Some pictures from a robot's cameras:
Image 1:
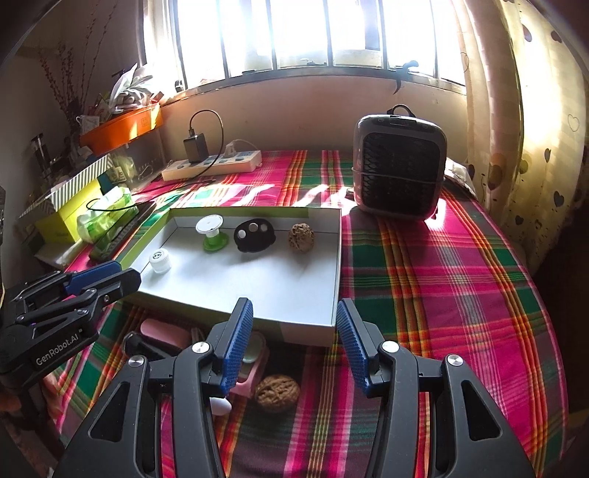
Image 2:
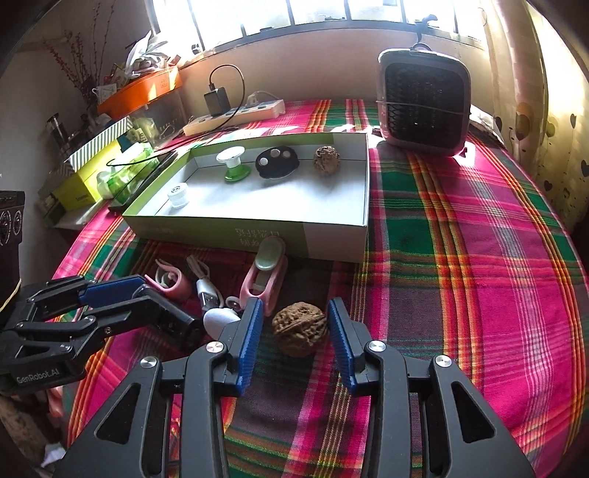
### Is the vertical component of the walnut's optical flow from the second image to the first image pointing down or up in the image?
up

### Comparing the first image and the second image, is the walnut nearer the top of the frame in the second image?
no

